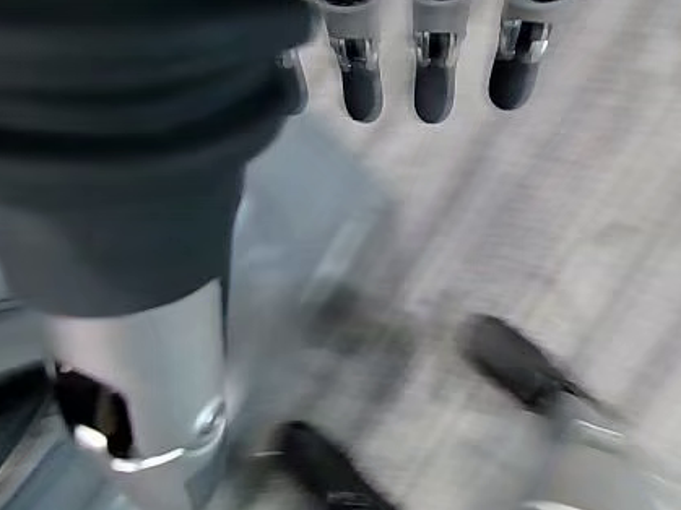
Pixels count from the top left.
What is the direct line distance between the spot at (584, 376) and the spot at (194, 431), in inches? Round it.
21
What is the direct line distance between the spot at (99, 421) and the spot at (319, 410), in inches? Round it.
22
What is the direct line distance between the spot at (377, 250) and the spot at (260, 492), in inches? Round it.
13
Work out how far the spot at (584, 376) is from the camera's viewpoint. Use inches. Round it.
23
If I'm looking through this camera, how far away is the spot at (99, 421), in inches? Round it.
5
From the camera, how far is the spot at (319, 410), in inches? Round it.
26
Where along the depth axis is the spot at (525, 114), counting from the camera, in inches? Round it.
23
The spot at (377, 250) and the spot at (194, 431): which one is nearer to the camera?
spot at (194, 431)
